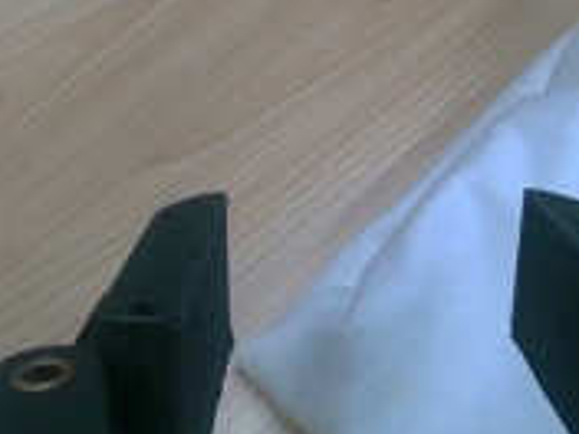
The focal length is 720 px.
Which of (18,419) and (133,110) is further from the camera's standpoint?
(133,110)

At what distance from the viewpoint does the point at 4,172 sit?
191mm

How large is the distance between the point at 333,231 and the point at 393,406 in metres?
0.05

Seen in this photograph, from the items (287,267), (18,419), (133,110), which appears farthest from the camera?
(133,110)

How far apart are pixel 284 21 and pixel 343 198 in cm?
6.6

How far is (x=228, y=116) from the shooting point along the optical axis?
0.20m

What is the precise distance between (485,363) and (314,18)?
0.391 ft

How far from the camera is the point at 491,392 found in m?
0.15

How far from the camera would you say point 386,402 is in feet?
0.51

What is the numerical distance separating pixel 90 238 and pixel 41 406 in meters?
0.12

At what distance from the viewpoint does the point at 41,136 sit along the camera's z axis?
19.7cm

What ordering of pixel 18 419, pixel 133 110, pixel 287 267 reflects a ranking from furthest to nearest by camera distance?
pixel 133 110 > pixel 287 267 > pixel 18 419

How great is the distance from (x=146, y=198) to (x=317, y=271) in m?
0.05

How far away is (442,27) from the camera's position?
8.64 inches

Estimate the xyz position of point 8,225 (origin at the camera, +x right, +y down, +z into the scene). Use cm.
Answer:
(-7.2, 0.2, 18.3)

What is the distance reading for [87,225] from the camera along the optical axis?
0.602 feet

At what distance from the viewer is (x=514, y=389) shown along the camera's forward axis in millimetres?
154

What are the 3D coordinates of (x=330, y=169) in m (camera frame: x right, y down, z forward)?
(0.011, -0.013, 0.193)

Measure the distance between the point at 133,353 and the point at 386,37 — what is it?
0.17m

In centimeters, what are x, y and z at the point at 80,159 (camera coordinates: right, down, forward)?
(-5.6, -1.6, 19.4)

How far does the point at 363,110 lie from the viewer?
0.666 feet

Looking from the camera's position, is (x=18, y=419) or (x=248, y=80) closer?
(x=18, y=419)
